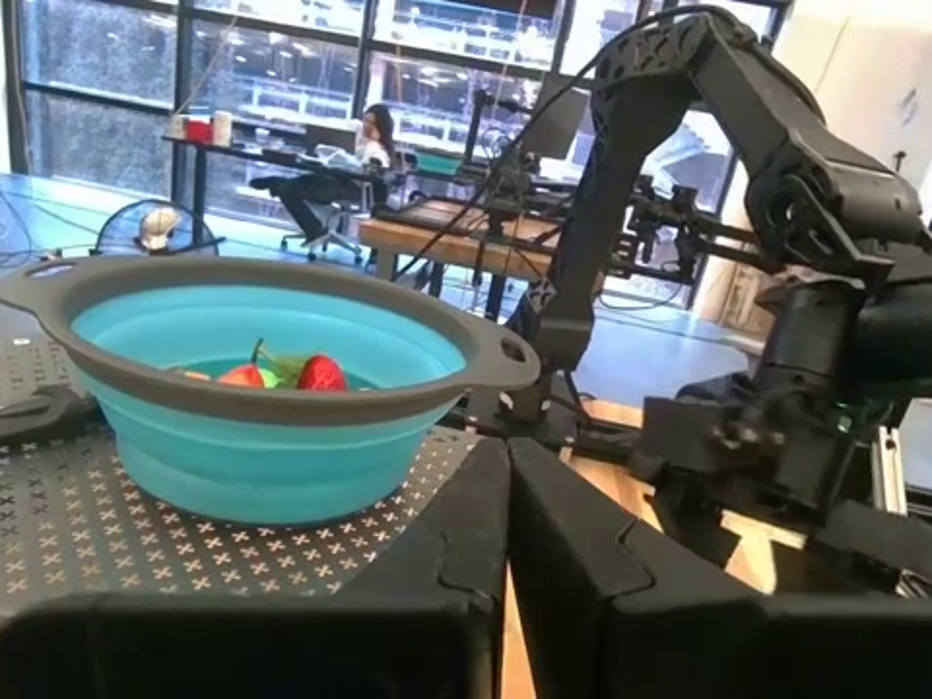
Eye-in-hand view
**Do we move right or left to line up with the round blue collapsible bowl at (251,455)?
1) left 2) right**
1) left

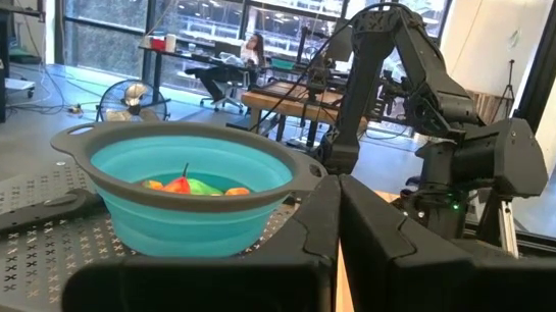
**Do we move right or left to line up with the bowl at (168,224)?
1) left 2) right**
1) left

